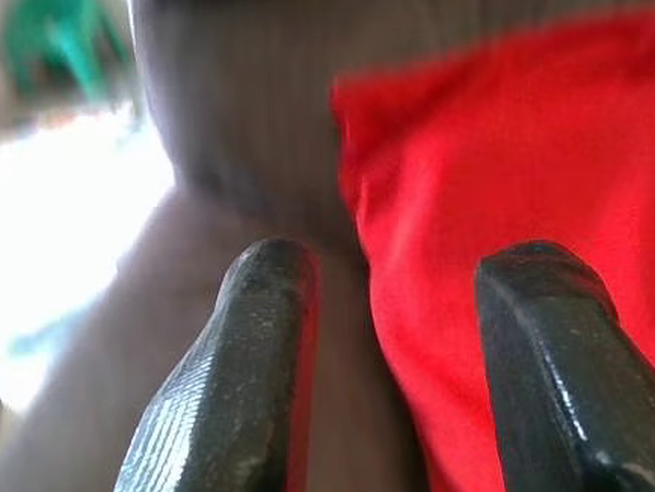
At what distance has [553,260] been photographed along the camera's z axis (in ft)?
0.28

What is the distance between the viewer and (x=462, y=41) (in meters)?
0.51

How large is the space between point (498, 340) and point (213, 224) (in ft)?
1.64

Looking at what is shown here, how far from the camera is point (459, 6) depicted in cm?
50.7

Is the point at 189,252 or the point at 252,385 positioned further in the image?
the point at 189,252

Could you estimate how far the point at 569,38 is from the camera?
0.48 m

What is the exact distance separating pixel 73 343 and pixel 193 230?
0.14m

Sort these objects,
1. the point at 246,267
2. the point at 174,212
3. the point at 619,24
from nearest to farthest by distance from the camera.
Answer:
the point at 246,267, the point at 619,24, the point at 174,212

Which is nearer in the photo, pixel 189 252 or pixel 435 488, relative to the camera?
pixel 435 488

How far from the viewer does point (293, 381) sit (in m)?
0.06

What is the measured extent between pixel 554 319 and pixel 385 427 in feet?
1.29

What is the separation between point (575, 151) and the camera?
0.45 metres

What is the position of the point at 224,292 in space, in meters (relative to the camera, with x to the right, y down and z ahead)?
(-0.014, 0.006, 0.081)

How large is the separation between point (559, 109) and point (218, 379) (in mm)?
459

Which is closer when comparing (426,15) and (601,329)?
(601,329)

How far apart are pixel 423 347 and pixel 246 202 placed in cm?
23.6

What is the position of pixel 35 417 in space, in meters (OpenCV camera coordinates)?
(-0.195, 0.115, 0.421)

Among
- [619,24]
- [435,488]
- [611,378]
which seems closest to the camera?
[611,378]

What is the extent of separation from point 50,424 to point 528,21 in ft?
1.55

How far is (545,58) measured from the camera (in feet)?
1.59

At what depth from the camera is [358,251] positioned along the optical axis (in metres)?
0.56

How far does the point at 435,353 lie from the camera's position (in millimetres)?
423

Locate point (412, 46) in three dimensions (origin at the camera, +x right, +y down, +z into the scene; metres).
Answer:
(0.072, -0.170, 0.512)
